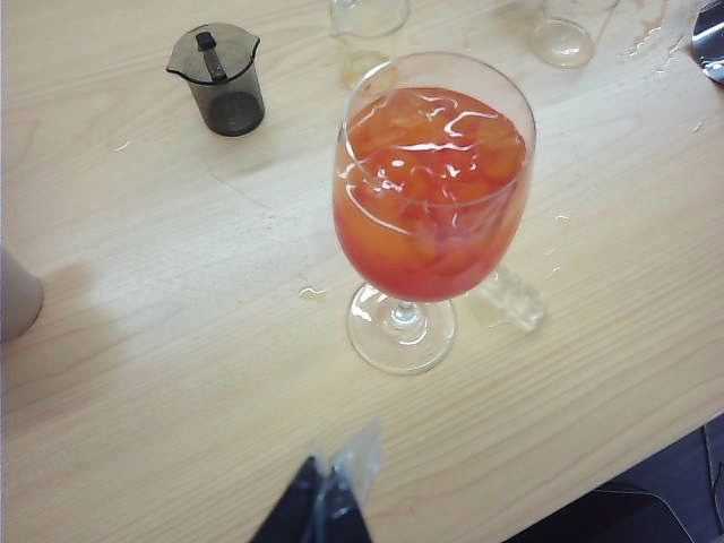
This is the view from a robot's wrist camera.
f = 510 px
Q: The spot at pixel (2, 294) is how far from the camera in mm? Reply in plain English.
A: The camera is 306mm from the spot at pixel (2, 294).
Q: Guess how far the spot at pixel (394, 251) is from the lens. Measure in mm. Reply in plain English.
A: 177mm from the camera.
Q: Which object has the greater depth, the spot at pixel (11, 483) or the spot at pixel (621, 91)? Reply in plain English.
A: Probably the spot at pixel (621, 91).
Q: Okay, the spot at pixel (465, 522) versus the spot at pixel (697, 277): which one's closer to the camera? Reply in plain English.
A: The spot at pixel (465, 522), by the look of it.
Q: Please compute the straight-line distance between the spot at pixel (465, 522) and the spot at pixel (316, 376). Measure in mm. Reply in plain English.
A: Best guess: 123mm.
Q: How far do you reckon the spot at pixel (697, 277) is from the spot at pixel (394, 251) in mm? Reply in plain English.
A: Approximately 289mm.
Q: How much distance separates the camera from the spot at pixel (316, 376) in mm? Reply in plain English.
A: The camera is 331mm from the spot at pixel (316, 376).
